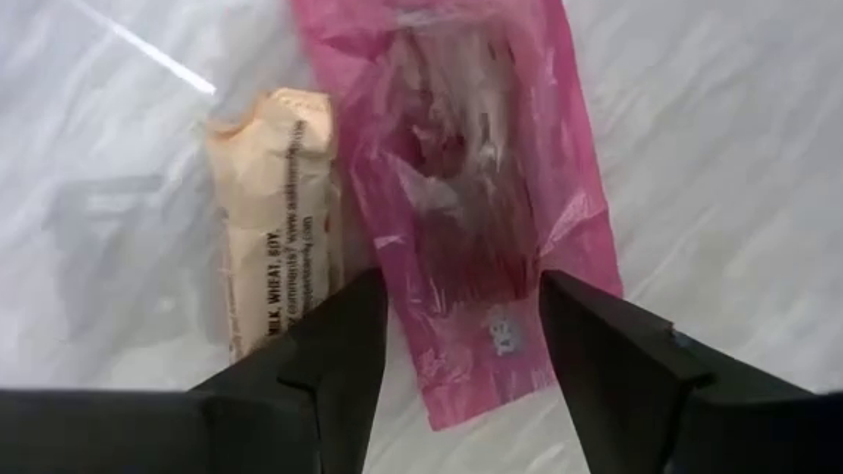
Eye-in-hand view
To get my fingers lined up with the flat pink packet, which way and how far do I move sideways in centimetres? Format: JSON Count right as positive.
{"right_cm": -0.2}
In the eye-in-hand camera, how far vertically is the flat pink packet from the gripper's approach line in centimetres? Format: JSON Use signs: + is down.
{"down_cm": -3.2}
